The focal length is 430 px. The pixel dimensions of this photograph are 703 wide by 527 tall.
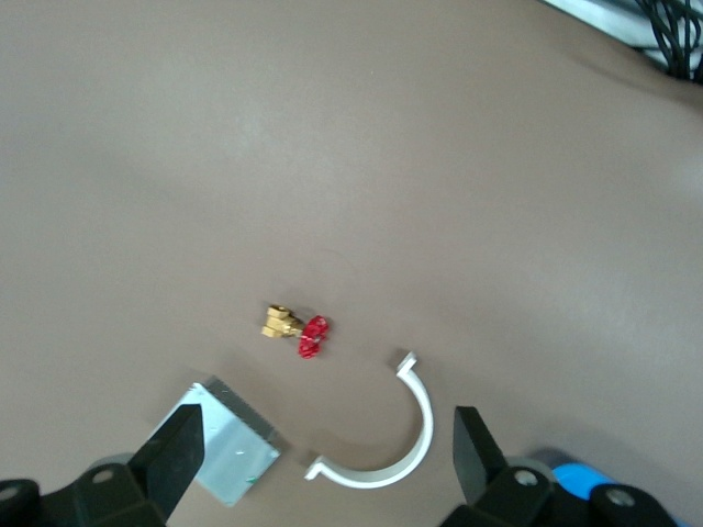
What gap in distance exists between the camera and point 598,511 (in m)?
0.093

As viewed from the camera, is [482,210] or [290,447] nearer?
[482,210]

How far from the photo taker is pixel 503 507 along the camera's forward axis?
9.2 cm

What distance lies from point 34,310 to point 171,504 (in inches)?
21.89

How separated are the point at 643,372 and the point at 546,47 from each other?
0.387 m

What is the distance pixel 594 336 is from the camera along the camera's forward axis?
49.3 centimetres

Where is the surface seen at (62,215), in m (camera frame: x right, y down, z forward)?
(-0.369, -0.066, 0.531)

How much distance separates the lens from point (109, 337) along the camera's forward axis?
0.542 metres

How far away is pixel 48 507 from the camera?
0.327ft

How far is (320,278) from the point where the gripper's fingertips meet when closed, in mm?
353

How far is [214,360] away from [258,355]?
0.058 metres

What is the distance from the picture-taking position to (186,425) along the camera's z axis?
13.4 centimetres

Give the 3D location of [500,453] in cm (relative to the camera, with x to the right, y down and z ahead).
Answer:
(4.1, 5.2, 11.8)

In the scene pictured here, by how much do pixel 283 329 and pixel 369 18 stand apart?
36.9 centimetres

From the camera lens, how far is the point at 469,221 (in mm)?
491

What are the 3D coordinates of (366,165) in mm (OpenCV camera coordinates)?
(13, -119, 494)

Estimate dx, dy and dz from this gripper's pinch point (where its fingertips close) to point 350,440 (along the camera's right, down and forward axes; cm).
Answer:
(0.5, 15.4, 36.6)

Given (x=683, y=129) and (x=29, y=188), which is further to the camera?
(x=29, y=188)

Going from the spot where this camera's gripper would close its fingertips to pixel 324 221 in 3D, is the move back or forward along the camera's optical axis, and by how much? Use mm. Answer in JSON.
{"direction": "forward", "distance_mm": 341}

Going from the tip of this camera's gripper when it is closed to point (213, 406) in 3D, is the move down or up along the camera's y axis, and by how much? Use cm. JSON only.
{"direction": "down", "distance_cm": 10.1}

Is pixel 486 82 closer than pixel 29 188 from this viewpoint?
Yes

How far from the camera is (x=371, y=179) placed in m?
0.495

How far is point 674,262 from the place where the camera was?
47.7cm

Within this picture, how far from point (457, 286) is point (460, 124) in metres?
0.185

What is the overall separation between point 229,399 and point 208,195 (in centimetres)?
24.9
